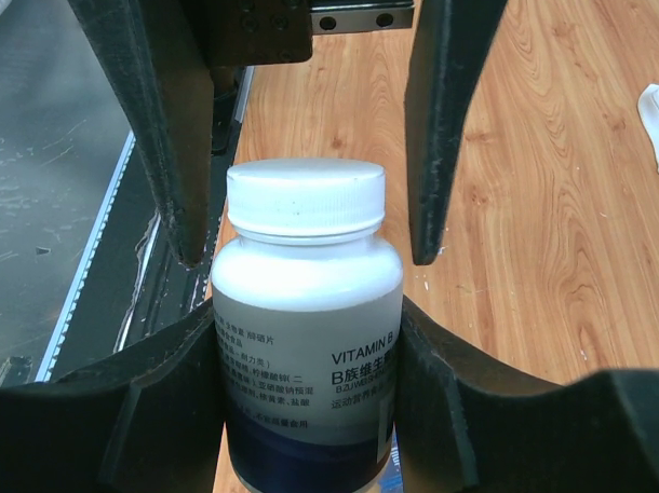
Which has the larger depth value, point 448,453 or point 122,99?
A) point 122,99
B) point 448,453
A
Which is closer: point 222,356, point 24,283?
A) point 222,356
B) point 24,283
A
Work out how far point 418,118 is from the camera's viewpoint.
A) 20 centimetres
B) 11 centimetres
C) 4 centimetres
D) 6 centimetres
B
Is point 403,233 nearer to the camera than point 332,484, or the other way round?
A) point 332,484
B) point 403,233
A
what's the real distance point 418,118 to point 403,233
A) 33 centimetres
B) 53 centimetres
A
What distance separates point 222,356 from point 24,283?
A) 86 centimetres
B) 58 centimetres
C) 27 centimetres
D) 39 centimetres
D
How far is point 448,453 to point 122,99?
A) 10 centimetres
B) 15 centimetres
A
